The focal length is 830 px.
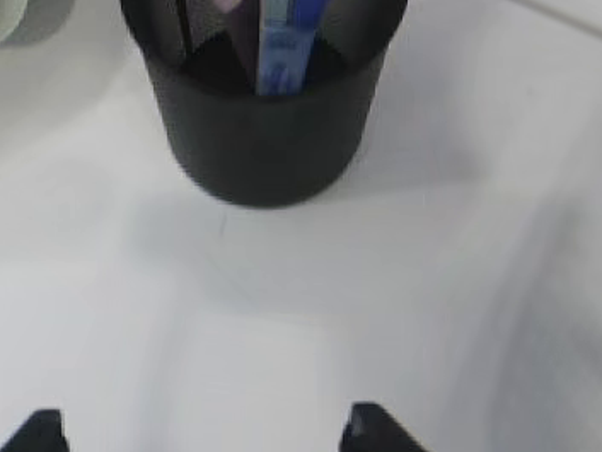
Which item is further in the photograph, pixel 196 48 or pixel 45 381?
pixel 196 48

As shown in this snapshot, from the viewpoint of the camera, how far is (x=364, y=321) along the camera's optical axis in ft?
1.045

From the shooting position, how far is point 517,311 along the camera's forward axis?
321 millimetres

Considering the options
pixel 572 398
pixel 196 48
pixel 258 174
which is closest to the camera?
pixel 258 174

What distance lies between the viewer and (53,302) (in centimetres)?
31.7

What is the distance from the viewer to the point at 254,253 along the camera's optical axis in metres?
0.325

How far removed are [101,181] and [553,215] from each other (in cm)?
17.5

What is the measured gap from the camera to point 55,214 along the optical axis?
327mm

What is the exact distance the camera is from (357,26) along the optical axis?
0.286 metres

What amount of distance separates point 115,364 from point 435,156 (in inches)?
5.85

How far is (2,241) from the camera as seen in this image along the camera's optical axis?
32.3cm

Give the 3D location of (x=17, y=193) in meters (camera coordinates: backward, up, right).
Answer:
(-0.329, 0.013, -0.114)

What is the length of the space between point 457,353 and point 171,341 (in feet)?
0.350

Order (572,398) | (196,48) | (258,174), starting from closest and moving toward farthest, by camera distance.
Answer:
(258,174) → (572,398) → (196,48)

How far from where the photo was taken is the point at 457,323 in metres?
0.319

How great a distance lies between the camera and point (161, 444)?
304 mm

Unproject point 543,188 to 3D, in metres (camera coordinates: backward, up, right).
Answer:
(-0.334, 0.014, 0.092)

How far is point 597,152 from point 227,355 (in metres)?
0.162

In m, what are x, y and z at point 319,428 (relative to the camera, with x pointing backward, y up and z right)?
(-0.308, -0.075, 0.007)

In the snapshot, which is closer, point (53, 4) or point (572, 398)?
point (572, 398)

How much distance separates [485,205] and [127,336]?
146 mm

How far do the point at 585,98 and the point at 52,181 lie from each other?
0.213 m

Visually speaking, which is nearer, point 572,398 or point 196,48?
point 572,398
